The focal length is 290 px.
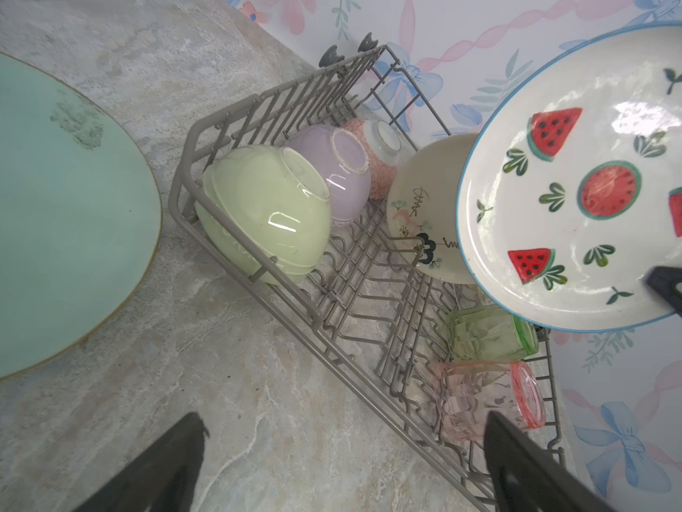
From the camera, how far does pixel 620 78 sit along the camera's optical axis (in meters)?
0.194

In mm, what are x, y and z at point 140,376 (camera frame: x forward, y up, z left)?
(187, -74, 131)

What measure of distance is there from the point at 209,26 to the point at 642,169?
45.3cm

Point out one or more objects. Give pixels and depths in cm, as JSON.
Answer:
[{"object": "flower motif", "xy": [426, 248], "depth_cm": 42.2}]

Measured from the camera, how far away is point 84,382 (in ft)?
0.557

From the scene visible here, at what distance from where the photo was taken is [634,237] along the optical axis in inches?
8.87

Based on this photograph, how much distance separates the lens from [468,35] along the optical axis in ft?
1.589

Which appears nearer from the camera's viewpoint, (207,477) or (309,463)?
(207,477)

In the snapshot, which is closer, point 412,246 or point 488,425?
point 488,425

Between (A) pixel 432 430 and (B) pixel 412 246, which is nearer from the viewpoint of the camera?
(A) pixel 432 430

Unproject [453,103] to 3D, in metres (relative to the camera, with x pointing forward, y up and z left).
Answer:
(0.585, 0.289, -0.228)

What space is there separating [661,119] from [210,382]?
36.2 cm

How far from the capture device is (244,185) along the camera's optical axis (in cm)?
19.3

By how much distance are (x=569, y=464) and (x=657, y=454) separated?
0.543ft

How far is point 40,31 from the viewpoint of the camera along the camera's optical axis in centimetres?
23.2

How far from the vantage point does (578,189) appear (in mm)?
227

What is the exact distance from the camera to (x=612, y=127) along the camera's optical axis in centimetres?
20.7

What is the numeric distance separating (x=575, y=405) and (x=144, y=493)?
844 millimetres
